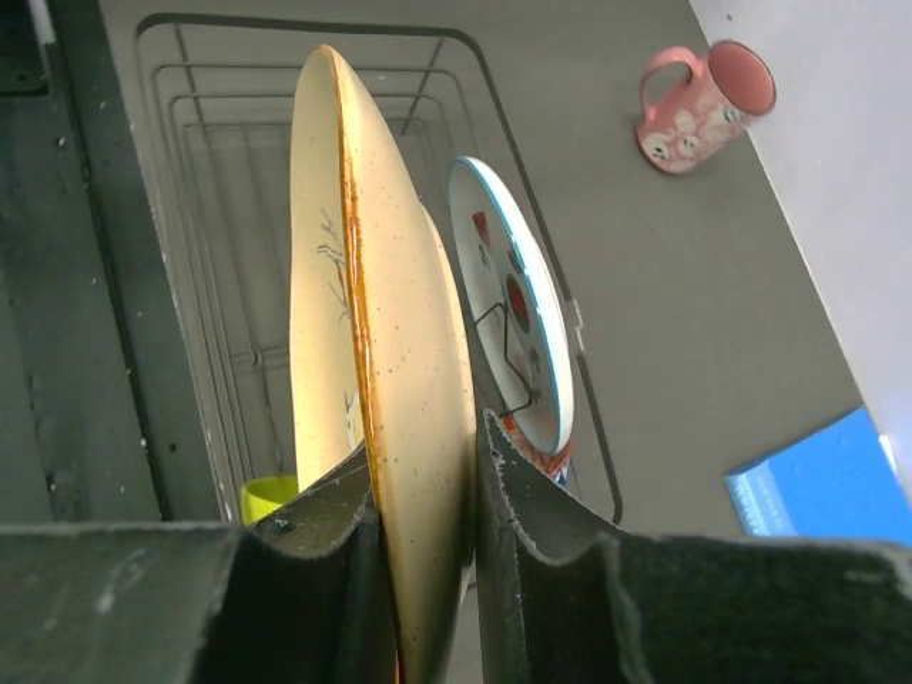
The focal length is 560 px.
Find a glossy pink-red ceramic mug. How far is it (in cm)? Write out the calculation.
Location: (727, 91)
Endpoints: (660, 51), (728, 140)
Size in the image = √((728 − 660)² + (140 − 51)²) = 112 px
True size ≈ 11.4 cm
Distance from the camera = focal length × true size / size in the image = 560 × 11.4 / 112 = 57.0 cm
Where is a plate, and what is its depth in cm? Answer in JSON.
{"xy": [510, 292], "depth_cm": 38.0}
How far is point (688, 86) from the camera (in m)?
0.556
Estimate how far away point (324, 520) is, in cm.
8.3
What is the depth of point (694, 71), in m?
0.544
